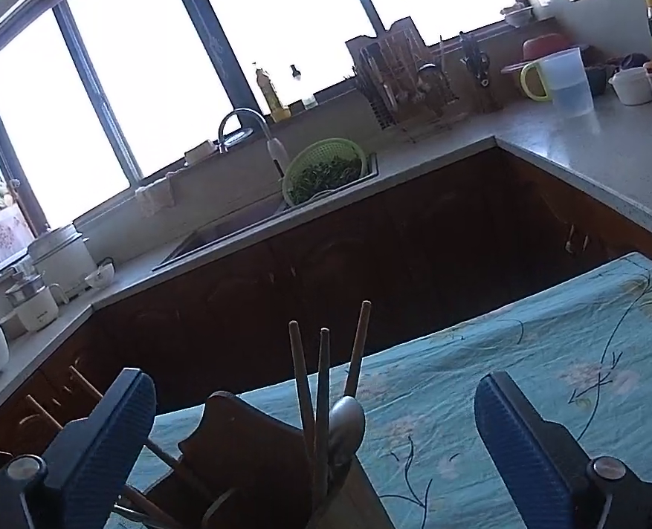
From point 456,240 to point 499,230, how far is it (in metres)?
0.128

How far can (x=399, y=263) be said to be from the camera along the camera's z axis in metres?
1.296

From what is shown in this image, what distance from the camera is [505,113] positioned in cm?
128.2

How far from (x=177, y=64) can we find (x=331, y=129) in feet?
2.576

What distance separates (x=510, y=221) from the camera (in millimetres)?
1211

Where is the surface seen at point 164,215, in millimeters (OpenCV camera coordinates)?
(-685, -208, 1859)

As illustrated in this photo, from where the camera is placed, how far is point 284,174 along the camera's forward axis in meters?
1.626

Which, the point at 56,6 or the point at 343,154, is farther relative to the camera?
the point at 56,6

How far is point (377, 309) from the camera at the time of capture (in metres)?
1.357

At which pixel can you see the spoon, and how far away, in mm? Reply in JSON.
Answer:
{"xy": [347, 426], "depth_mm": 209}

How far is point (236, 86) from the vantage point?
1.809 meters

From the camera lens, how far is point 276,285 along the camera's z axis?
1349 mm

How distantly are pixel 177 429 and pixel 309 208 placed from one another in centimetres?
79.5

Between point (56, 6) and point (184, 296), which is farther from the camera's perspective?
point (56, 6)

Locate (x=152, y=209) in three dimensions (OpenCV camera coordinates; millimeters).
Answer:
(-730, -230, 1821)

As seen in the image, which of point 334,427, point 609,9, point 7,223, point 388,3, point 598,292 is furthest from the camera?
point 7,223

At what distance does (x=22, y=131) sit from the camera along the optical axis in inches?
76.35

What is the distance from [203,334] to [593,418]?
4.195 ft
